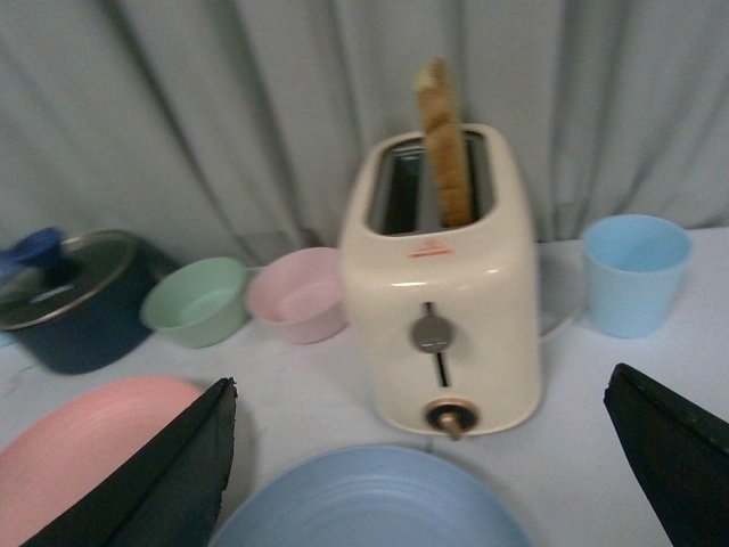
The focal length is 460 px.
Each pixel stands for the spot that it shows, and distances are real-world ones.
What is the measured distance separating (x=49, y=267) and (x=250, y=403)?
28.1 centimetres

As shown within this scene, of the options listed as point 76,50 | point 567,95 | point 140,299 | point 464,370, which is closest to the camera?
point 464,370

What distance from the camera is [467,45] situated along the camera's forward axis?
347mm

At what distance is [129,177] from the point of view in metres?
0.485

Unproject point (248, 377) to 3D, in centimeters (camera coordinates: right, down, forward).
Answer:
(-11.5, 9.8, 44.8)

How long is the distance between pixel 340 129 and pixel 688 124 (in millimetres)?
291

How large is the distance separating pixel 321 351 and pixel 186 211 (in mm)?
228

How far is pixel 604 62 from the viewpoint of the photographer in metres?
0.353

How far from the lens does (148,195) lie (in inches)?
19.76

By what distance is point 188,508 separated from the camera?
81 millimetres

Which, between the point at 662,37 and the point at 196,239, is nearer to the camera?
the point at 662,37

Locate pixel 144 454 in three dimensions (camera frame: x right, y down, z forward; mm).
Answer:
(-38, 30, 78)

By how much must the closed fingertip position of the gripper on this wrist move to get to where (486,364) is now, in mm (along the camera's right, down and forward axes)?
(68, 31, 182)

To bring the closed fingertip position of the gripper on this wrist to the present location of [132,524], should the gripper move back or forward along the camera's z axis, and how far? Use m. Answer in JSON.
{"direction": "back", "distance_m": 0.034}

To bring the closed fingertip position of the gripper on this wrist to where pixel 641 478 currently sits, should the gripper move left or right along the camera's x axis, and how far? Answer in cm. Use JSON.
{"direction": "right", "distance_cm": 4.6}

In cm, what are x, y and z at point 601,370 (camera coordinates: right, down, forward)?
(18.9, 7.4, 36.0)

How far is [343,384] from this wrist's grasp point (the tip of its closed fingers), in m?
0.323

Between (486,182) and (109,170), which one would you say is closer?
(486,182)

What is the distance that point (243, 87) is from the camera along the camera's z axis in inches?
15.76

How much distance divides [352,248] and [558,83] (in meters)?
0.224

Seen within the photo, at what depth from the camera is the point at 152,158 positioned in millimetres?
467

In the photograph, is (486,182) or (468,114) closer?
(486,182)

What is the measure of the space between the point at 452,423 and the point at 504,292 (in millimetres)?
103

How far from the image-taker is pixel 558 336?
394mm

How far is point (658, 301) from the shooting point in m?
0.343

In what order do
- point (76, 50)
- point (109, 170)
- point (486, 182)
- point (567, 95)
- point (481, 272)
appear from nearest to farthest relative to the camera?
point (481, 272), point (486, 182), point (567, 95), point (76, 50), point (109, 170)

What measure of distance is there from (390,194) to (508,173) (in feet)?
0.290
